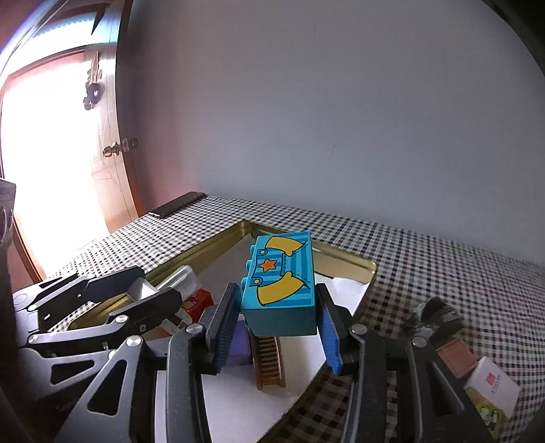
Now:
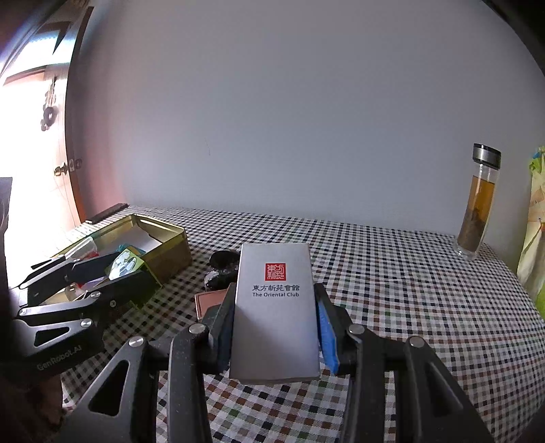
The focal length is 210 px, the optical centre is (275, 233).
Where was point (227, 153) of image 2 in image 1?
[358, 149]
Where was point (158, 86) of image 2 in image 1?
[253, 55]
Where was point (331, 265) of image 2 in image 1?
[482, 300]
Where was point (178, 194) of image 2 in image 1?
[280, 189]
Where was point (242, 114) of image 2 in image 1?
[382, 106]
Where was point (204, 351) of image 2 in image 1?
on the gripper
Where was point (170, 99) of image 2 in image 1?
[273, 71]
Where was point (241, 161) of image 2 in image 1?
[376, 162]
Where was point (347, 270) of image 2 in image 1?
[493, 305]
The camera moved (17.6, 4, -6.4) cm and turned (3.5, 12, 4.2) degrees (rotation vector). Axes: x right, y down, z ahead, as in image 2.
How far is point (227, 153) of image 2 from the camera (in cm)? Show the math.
Same point in image 1: (358, 149)
Lens distortion: too large to triangulate
Estimated depth ≈ 43.8 cm
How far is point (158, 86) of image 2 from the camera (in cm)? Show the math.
Same point in image 1: (253, 55)
Lens distortion: too large to triangulate
Estimated depth ≈ 40.5 cm
